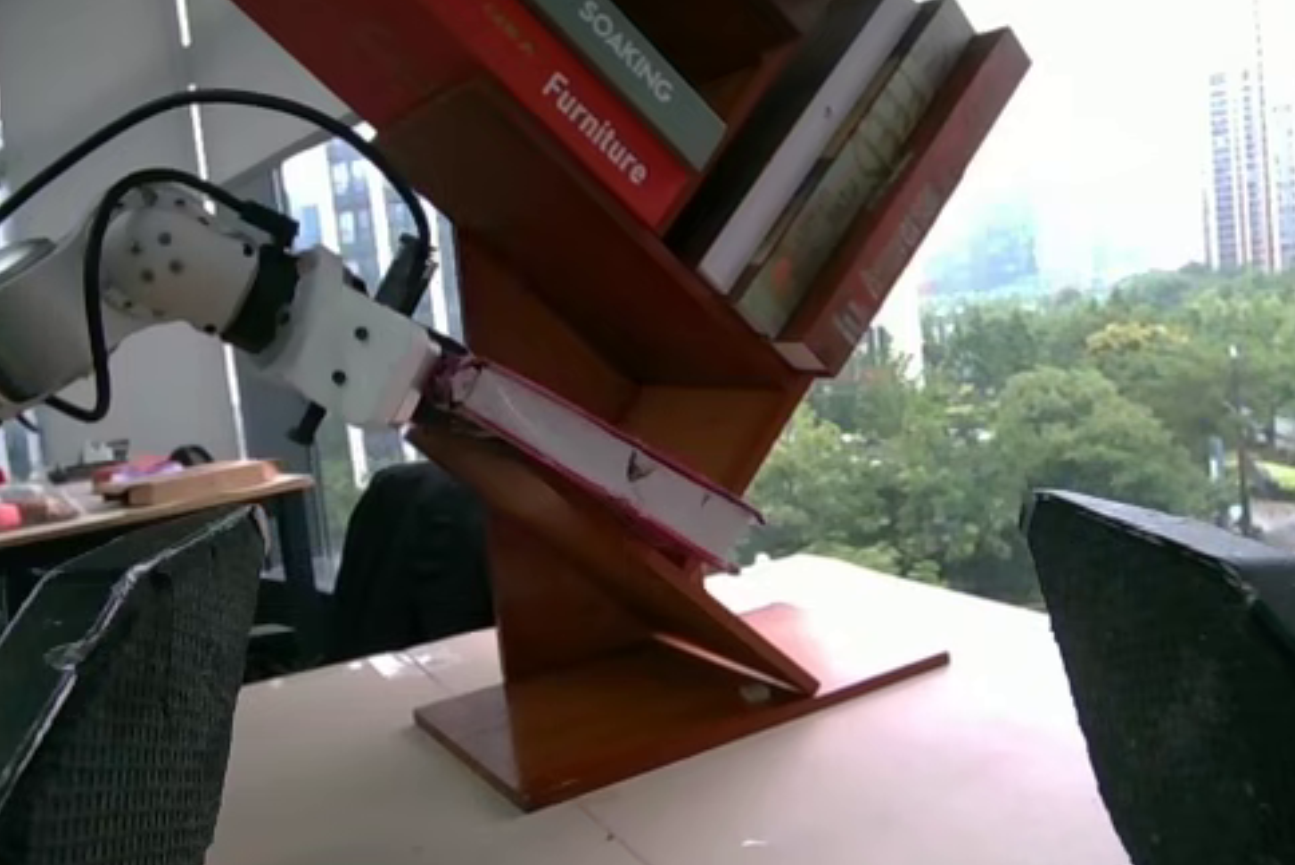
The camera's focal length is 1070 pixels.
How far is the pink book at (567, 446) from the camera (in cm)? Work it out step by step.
Actual size ≈ 16.7 cm
Endpoints: (437, 372), (737, 543)
Size in pixels = √((737 - 437)² + (543 - 372)²) = 345 px
Depth = focal length × actual size / size in pixels = 1070 × 16.7 / 345 = 51.8 cm
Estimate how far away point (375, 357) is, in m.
0.461
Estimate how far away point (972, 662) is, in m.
0.562
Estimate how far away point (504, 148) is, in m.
0.466
